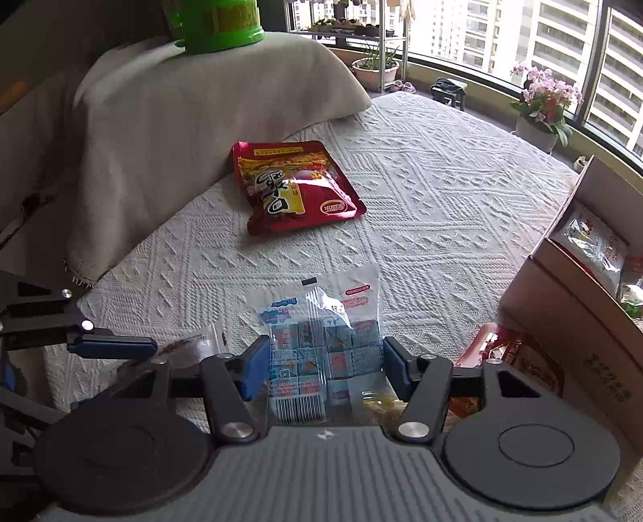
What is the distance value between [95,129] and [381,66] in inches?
75.46

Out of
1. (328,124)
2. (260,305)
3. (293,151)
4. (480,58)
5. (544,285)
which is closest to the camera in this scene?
(544,285)

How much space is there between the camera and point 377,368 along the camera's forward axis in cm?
11.9

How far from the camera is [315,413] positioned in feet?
0.384

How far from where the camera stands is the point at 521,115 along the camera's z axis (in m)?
1.200

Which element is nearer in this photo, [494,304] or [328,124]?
[494,304]

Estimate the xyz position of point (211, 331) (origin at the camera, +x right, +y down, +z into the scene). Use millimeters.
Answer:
(-75, 39, 183)

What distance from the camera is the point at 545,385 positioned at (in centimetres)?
13.3

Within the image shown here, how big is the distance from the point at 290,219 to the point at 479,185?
0.609 ft

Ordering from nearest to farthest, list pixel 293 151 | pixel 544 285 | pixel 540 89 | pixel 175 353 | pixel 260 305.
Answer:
1. pixel 544 285
2. pixel 175 353
3. pixel 260 305
4. pixel 293 151
5. pixel 540 89

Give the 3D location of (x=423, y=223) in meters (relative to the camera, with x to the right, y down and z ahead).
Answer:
(0.078, -0.039, 0.230)

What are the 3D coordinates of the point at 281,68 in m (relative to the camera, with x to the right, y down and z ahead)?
(-0.042, -0.191, 0.231)

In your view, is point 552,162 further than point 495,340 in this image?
Yes

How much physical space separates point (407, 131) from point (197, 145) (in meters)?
0.236

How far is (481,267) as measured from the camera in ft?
0.662

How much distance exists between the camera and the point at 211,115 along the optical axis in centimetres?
21.7

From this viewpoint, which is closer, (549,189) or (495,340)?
(495,340)

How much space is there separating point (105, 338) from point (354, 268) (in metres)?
0.166

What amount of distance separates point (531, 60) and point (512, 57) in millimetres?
128

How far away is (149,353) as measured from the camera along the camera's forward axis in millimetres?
153

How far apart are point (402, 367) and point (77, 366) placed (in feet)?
0.765

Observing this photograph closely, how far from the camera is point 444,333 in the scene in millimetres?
174

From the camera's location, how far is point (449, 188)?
0.836 feet
